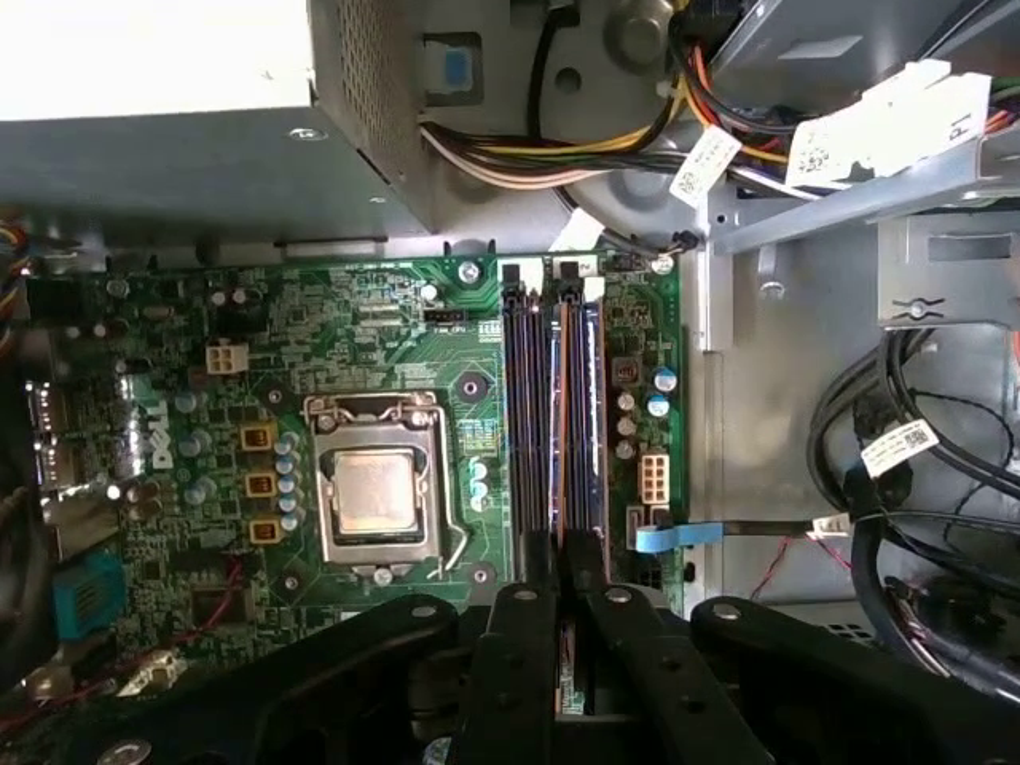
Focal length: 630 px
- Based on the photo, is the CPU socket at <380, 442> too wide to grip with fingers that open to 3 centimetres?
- yes
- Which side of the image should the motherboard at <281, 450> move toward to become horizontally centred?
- right
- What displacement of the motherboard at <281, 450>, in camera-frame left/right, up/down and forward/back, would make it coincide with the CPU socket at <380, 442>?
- 4 centimetres right; 0 centimetres up; 0 centimetres forward
